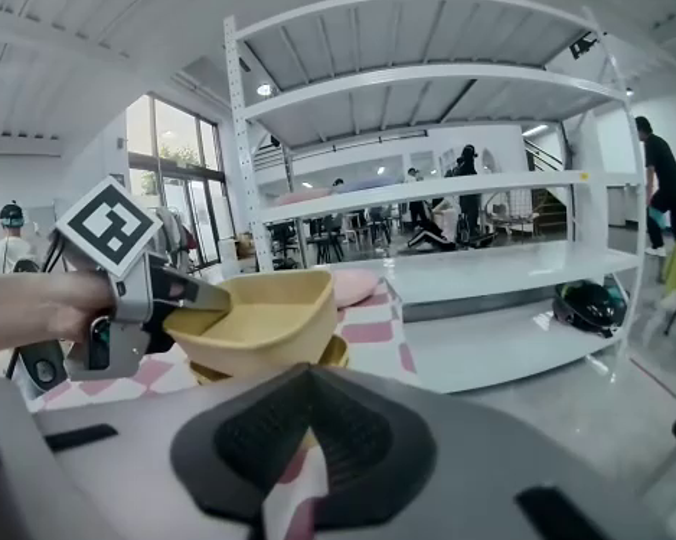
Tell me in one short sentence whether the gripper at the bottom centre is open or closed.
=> The gripper looks closed, with its tips meeting.
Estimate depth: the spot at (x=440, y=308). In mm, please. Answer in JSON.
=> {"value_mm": 1160}
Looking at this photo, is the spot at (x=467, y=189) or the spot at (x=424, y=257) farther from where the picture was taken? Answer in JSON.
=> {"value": "spot at (x=424, y=257)"}
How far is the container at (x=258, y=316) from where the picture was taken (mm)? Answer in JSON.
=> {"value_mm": 238}
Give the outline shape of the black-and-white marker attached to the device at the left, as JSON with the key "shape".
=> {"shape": "square"}
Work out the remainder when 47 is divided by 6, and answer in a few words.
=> The remainder is 5.
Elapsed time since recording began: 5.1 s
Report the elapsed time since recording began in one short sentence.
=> The elapsed time is 5.1 s.
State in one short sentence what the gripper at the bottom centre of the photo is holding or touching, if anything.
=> It appears to be touching or holding a piece of pink and white cloth.
